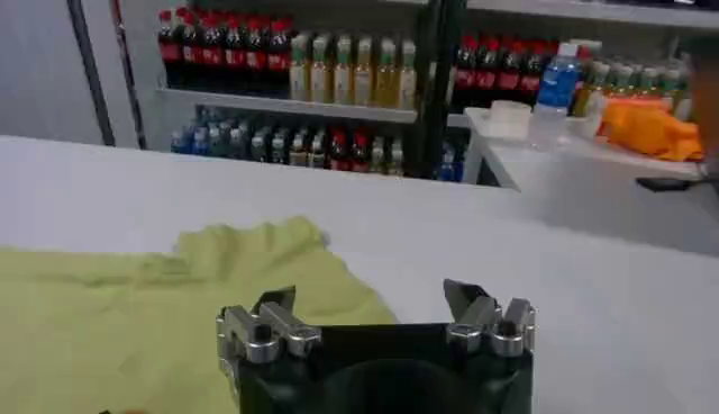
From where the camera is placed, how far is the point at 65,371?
239mm

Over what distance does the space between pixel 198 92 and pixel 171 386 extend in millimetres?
1152

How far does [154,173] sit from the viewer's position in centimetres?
51.8

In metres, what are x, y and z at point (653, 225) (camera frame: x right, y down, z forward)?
(0.403, 0.018, 0.501)

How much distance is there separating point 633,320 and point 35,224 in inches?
24.18

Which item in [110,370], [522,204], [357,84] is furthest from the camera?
[357,84]

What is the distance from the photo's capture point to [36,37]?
1740 mm

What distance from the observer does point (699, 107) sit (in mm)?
619

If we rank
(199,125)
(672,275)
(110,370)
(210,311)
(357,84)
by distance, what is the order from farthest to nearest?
(199,125) > (357,84) > (672,275) > (210,311) > (110,370)

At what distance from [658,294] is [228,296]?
42.0 centimetres

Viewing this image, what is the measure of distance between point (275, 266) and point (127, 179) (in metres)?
0.30

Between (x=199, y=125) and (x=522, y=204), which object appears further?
(x=199, y=125)

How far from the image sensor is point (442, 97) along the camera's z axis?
1097 mm

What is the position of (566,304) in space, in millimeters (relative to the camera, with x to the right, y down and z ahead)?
(193, 87, 344)

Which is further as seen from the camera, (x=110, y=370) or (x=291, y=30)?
(x=291, y=30)

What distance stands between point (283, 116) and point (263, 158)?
22.8cm

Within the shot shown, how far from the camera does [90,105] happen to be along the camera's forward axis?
1.87 m

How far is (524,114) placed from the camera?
3.050 ft

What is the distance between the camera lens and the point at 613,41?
4.491ft

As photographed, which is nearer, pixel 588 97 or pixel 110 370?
pixel 110 370

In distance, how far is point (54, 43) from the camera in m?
1.75

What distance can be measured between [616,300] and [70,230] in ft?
1.86

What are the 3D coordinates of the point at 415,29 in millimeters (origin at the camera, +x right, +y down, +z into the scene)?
(203, -696, 1396)
